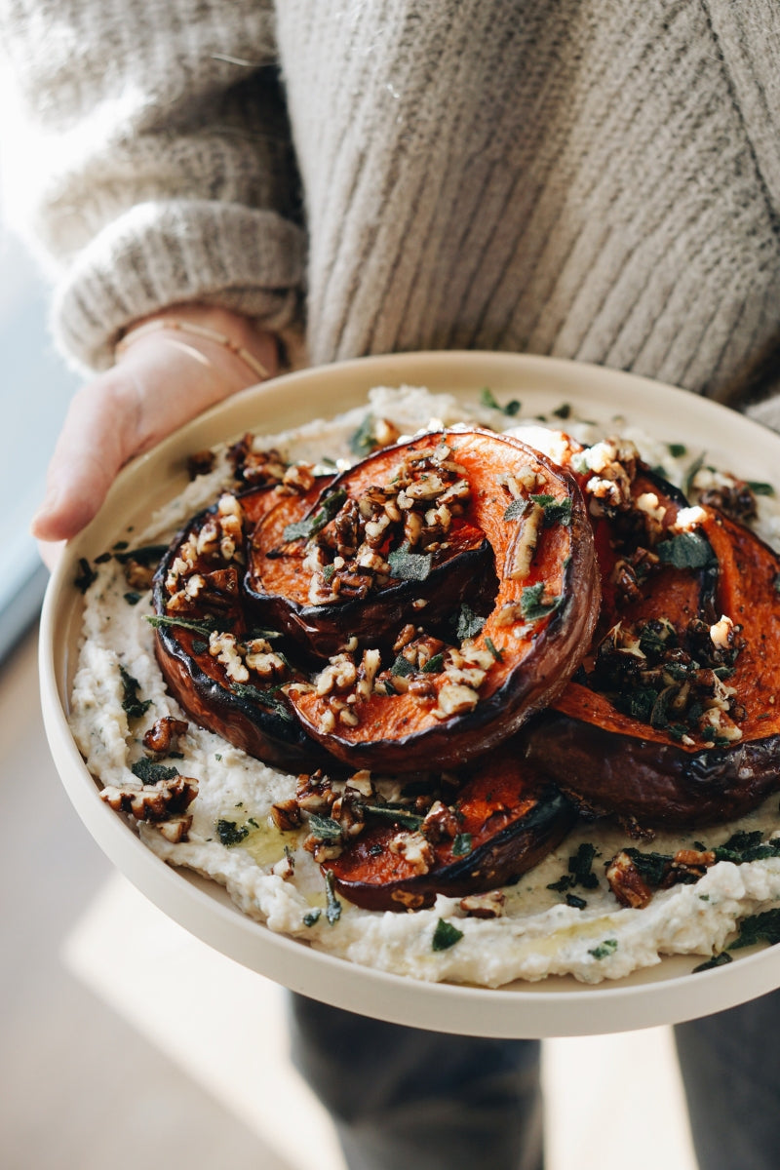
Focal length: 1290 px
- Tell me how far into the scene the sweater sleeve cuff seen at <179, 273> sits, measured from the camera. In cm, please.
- Depth: 52.8 cm.
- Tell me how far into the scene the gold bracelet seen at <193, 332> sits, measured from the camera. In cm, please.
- Depth: 53.4 cm.
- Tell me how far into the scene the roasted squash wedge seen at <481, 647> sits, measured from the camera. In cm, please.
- Depth: 36.6 cm.
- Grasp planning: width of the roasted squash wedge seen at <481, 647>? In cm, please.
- About 9.9 cm across.
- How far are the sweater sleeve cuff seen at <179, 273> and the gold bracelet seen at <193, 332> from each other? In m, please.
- approx 0.024 m
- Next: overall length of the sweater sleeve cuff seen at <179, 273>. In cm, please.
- Roughly 10.7 cm at its longest.
